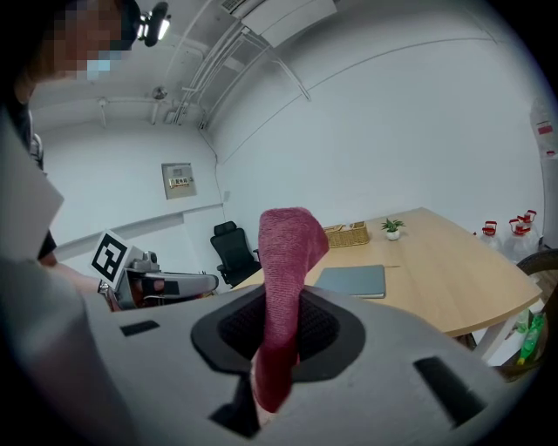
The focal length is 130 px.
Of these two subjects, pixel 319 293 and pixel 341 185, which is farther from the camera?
pixel 341 185

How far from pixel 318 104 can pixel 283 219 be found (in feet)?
4.95

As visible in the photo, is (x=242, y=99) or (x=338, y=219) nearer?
(x=338, y=219)

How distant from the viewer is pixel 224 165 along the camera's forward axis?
2123 millimetres

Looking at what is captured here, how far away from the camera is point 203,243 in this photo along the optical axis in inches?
74.08

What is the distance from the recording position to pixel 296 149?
1296 millimetres

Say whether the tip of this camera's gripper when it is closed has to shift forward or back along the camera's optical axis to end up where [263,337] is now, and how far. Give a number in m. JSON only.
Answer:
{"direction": "back", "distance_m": 0.025}

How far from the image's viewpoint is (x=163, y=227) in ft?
4.89

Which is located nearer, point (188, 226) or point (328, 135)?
point (328, 135)

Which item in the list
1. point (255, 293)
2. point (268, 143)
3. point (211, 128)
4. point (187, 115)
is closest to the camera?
point (255, 293)

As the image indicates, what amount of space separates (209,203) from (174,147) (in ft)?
3.82

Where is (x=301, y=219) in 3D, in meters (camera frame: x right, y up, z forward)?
(0.017, 0.000, 0.107)

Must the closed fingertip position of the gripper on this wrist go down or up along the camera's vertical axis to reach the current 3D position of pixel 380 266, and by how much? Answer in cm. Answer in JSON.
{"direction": "down", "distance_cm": 10.7}

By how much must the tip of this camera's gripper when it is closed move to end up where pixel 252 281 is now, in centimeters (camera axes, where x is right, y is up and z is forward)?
(-12.4, -24.4, 47.4)

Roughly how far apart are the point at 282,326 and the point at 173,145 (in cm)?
274.9

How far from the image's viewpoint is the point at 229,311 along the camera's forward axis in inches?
2.42

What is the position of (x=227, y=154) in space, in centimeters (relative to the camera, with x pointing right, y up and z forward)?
(-90.6, 110.7, 202.8)

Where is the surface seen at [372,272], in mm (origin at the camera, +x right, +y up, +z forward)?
(300, -172, 357)

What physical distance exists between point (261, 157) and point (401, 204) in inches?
63.23

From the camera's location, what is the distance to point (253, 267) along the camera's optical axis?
1757mm

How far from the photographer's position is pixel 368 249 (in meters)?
0.53

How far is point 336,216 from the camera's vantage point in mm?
1210

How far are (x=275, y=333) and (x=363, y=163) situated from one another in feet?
4.15

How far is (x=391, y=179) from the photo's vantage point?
85.2cm

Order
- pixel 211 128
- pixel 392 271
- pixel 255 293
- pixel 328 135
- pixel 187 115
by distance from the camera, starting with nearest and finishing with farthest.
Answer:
pixel 255 293
pixel 392 271
pixel 328 135
pixel 187 115
pixel 211 128

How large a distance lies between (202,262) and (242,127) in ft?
7.01

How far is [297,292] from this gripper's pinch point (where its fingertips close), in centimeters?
2.7
